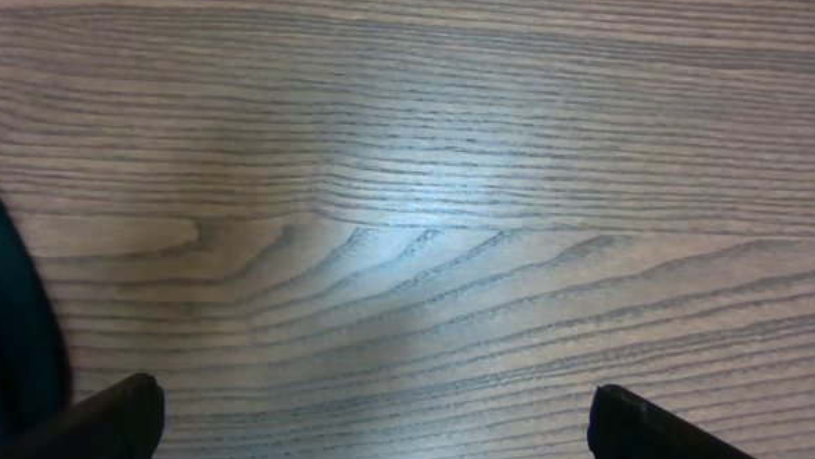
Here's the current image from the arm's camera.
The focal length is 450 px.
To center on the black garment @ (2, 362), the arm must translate left.
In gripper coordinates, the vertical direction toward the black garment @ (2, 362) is down.
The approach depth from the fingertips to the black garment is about 54 mm.
